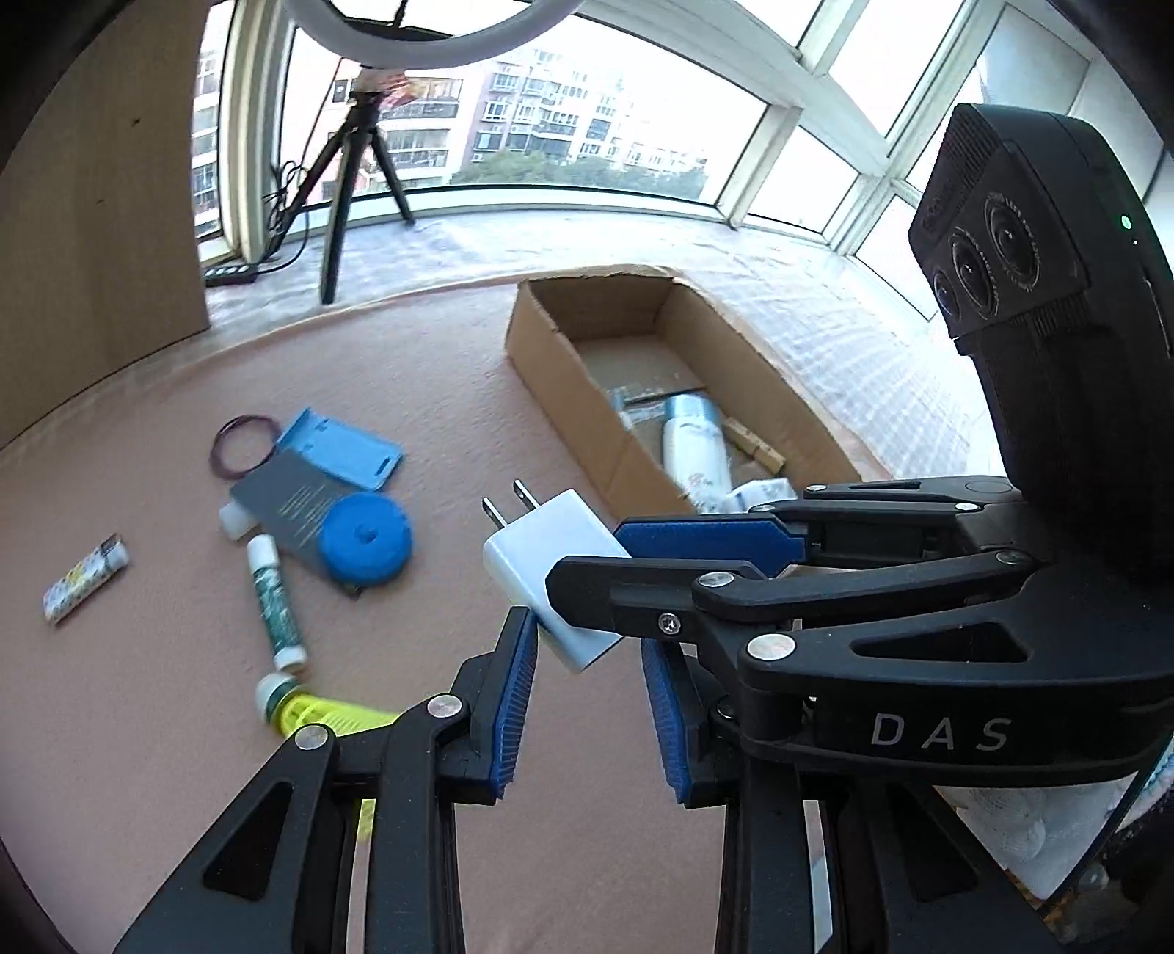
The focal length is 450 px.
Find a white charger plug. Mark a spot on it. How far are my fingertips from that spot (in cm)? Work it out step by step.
Where the fingertips would meet: pixel (589, 618), depth ~ 13.1 cm
White charger plug: pixel (523, 551), depth ~ 12.0 cm
Forward = object depth - fingertip depth = 12.0 - 13.1 = -1.1 cm
Right of the fingertips ~ -1.8 cm
Down from the fingertips ~ -2.1 cm
Distance = sqrt(forward**2 + right**2 + down**2) = sqrt((-1.1)**2 + (-1.8)**2 + (-2.1)**2) = 3.0 cm
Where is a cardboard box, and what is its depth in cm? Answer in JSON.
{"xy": [601, 349], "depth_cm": 36.8}
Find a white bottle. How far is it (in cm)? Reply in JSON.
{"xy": [695, 445], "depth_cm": 28.7}
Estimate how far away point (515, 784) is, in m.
0.177
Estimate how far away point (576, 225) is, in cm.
54.5
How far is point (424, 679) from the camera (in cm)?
19.2
